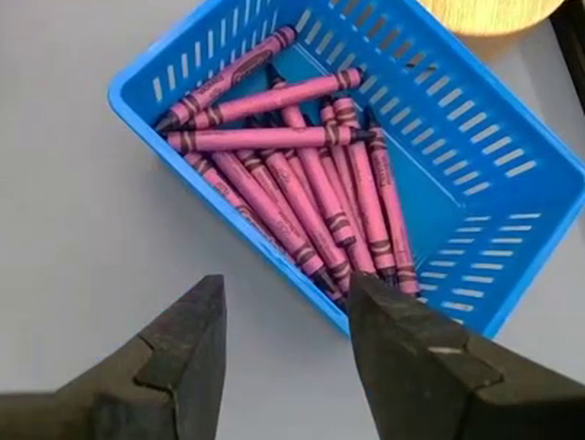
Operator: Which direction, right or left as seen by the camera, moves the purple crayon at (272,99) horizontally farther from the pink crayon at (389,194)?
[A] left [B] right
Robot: [A] left
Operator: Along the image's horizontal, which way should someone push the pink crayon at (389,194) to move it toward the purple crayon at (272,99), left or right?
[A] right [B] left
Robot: [B] left
